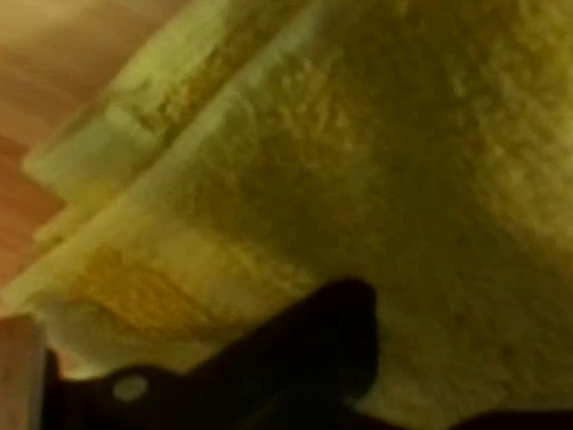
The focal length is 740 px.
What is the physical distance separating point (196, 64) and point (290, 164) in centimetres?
2.2

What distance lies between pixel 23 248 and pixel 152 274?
0.090 ft

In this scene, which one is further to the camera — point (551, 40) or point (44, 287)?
point (44, 287)

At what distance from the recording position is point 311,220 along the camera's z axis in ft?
0.427

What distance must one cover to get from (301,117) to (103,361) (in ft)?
0.151

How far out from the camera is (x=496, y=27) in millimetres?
106

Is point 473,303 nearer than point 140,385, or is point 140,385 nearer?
point 140,385

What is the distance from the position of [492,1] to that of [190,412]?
7.1 centimetres

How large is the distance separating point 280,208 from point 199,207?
14mm

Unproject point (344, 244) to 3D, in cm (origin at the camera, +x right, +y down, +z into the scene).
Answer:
(1.0, 0.5, 13.2)

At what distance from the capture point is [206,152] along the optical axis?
0.125 meters

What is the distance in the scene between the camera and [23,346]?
109mm

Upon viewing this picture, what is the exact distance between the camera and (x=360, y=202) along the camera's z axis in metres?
0.127

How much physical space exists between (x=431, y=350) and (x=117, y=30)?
8.0cm

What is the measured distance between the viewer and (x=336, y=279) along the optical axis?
135 mm

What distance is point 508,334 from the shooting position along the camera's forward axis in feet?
0.443

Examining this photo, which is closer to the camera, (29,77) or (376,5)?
(376,5)

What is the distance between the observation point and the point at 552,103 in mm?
109

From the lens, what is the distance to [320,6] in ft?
0.363

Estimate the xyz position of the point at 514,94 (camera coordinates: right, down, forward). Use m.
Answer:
(0.035, -0.019, 0.110)

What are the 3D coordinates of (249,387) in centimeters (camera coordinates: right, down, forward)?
(-0.5, 2.4, 10.7)
